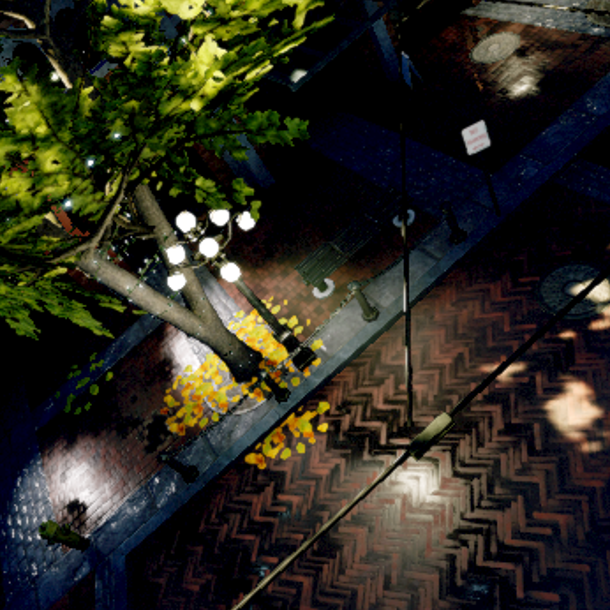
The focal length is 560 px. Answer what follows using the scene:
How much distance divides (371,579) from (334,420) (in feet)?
7.60

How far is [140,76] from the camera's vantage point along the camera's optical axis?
171 inches

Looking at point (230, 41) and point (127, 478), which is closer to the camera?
point (230, 41)

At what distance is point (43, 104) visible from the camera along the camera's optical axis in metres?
4.64

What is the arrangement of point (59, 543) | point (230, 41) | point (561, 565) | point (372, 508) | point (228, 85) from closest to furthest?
point (228, 85)
point (230, 41)
point (561, 565)
point (372, 508)
point (59, 543)

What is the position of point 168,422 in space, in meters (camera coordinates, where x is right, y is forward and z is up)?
(-2.52, 10.23, -2.12)

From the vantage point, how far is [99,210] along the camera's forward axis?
6552mm

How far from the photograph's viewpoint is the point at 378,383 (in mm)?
9019

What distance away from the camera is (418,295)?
9.48 metres

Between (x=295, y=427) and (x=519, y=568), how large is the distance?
3687 mm

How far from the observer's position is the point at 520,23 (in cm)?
1253

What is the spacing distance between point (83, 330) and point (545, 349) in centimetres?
983

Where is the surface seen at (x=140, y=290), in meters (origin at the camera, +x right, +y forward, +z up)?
(-2.37, 7.89, 0.22)

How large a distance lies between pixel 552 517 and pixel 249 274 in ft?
22.8

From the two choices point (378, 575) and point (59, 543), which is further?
point (59, 543)

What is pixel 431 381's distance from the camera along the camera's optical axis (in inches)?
340

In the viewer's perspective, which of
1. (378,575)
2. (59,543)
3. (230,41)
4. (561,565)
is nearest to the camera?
(230,41)

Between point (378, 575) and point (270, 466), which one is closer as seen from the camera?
point (378, 575)

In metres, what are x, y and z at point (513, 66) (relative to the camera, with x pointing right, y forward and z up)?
(4.29, 11.82, 4.97)

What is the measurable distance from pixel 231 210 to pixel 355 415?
598 centimetres

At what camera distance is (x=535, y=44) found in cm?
1190

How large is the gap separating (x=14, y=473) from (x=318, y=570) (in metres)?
7.01

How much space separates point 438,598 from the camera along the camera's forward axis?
23.0 ft
